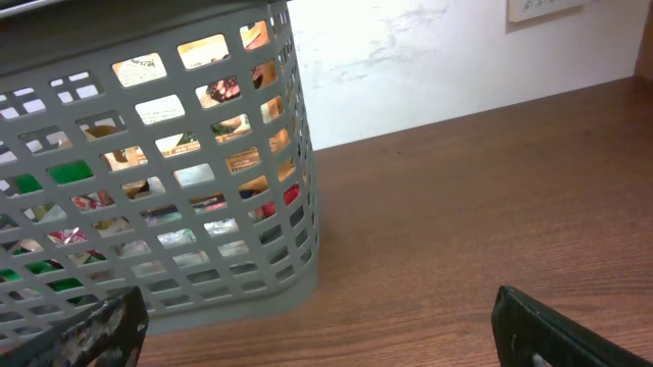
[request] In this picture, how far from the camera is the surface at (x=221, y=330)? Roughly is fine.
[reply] about 12in
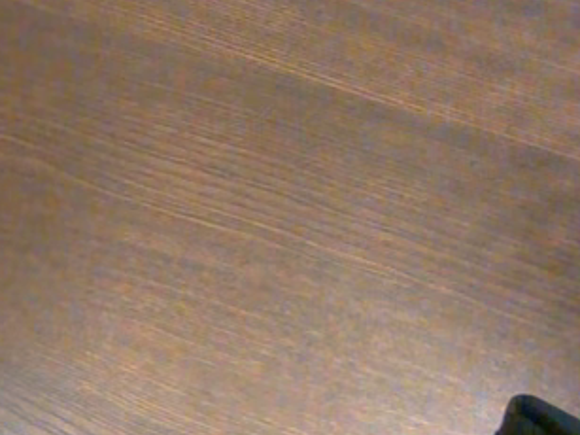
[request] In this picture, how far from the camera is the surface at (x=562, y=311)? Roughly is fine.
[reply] about 16in
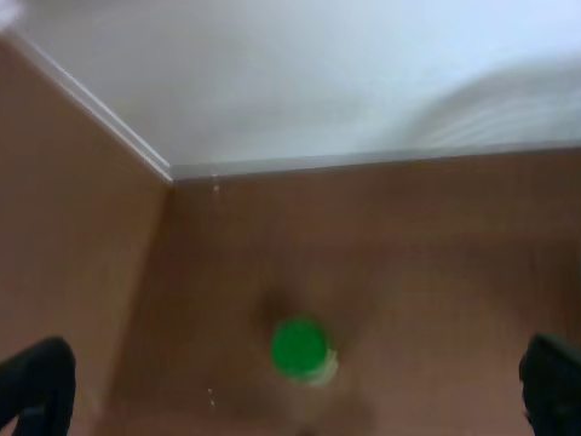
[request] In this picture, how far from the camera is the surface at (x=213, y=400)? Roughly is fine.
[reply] about 22in
